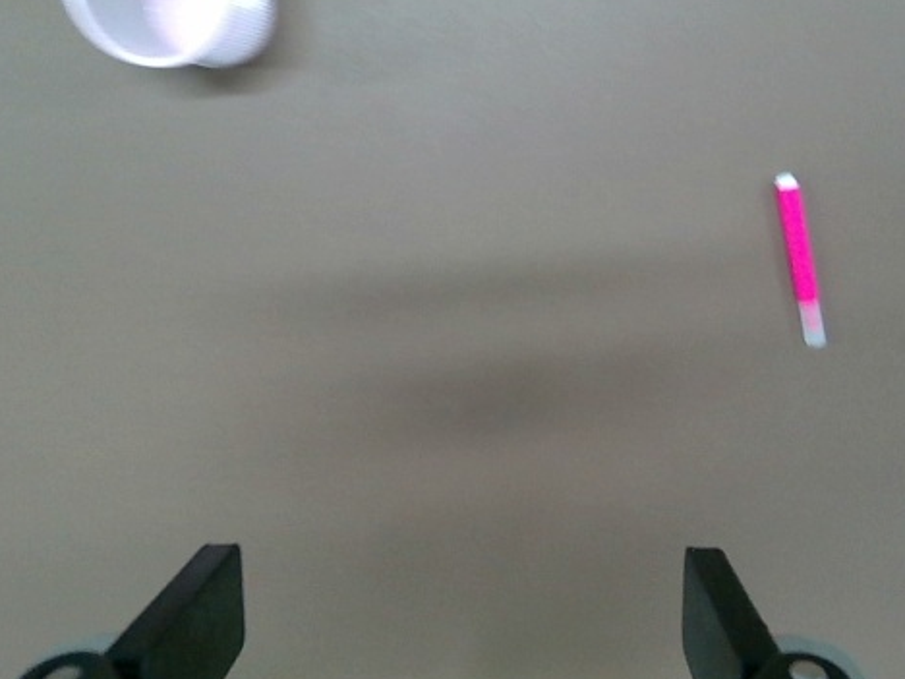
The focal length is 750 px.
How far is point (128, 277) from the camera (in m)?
0.546
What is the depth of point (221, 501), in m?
0.590
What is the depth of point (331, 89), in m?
0.520
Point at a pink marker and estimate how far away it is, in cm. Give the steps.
Pixel: (791, 213)
Edges: (785, 172), (816, 348)
Apparent size = √((816 − 785)² + (348 − 172)²) = 179 px
Real size ≈ 14.0 cm
Distance = focal length × real size / apparent size = 750 × 14.0 / 179 = 58.7 cm
